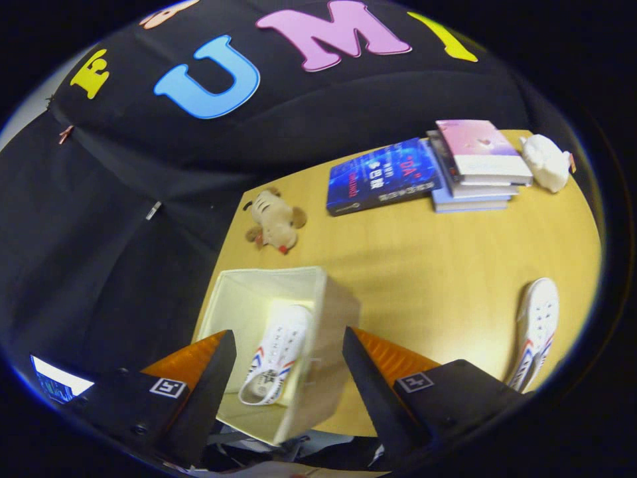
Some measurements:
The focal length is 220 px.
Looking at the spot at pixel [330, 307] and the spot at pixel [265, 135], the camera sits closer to the spot at pixel [330, 307].
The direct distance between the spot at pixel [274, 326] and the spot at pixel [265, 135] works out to 26.5 in.
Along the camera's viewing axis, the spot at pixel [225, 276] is 13.6 in out.
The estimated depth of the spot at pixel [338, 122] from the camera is 23.6 in.
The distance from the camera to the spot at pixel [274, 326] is 15.5 in.
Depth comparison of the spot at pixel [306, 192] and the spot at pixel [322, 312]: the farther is the spot at pixel [306, 192].
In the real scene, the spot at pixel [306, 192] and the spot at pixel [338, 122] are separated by 11.3 in, point to point.
